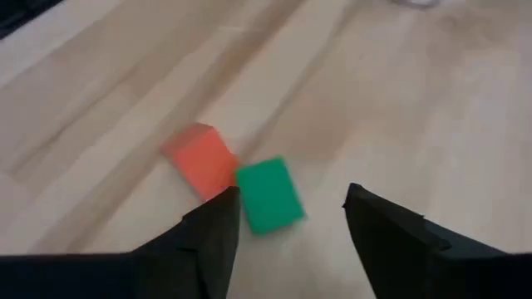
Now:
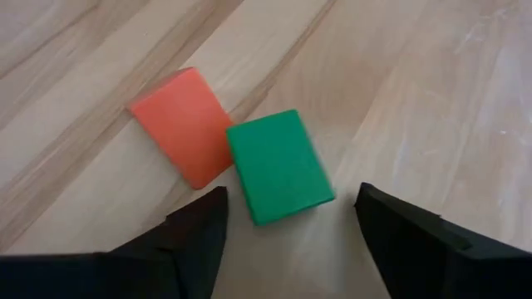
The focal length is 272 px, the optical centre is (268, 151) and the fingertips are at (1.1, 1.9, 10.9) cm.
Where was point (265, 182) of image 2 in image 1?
[260, 208]
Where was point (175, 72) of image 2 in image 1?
[198, 128]
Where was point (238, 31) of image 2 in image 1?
[243, 92]
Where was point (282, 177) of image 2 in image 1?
[272, 205]
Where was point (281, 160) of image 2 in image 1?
[271, 194]
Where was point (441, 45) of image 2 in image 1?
[398, 101]
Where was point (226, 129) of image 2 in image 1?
[234, 171]
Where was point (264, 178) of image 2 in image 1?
[260, 205]
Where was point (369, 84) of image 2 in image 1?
[340, 132]
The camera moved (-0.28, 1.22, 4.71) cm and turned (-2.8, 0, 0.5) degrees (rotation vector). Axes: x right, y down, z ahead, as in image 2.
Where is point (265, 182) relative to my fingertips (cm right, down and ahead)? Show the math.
In image 1: (260, 208)
Lens distortion: small, but there's too little parallax to triangulate reliably
Estimated depth ≈ 9.4 cm
Right of the camera = (x - centre x) * depth / focal length = (265 - 268) * 9.4 / 272 = -0.1 cm
Down from the camera = (y - centre y) * depth / focal length = (182 - 151) * 9.4 / 272 = 1.1 cm
From the fingertips = (right, down, depth) - fingertips = (-0.1, 1.1, 9.4) - (1.1, 1.9, 10.9) = (-1.2, -0.8, -1.5) cm
Would the fingertips close on that exact spot? maybe
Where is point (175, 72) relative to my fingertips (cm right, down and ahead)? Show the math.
In image 1: (198, 128)
Lens distortion: small
Without the rotation = (198, 128) rotated by (2.8, 0, -0.5) degrees = (197, 115)
Shift in y = 115 - 72 = 43 px
Pixels from centre = 115 - 151 = -36 px
Depth = (focal length * move down - pixels from centre * move ahead) / shift = (272 * 1.22 - (-36) * 4.71) / 43 = (331.84 - (-169.56)) / 43 = 501.4 / 43 = 11.7 cm
Right of the camera = (x - centre x) * depth / focal length = (175 - 268) * 11.7 / 272 = -4.0 cm
Down from the camera = (y - centre y) * depth / focal length = (72 - 151) * 11.7 / 272 = -3.4 cm
From the fingertips = (right, down, depth) - fingertips = (-4.0, -3.4, 11.7) - (1.1, 1.9, 10.9) = (-5.1, -5.3, 0.8) cm
Would the fingertips close on that exact spot? no
